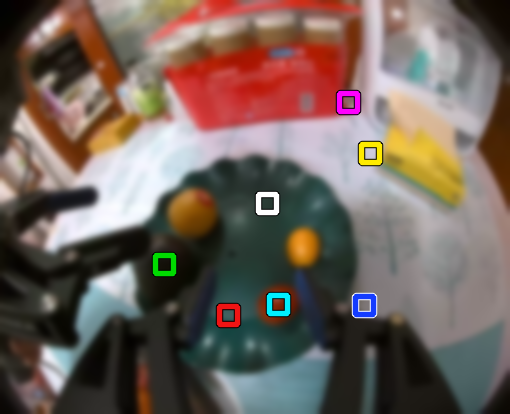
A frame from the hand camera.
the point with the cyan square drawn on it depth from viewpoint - 14.5 centimeters.
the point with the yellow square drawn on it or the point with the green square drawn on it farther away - The point with the yellow square drawn on it.
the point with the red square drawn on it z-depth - 17.1 centimeters.
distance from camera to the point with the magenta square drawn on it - 32.5 centimeters.
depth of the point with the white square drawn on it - 22.3 centimeters.
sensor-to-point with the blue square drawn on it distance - 15.5 centimeters.
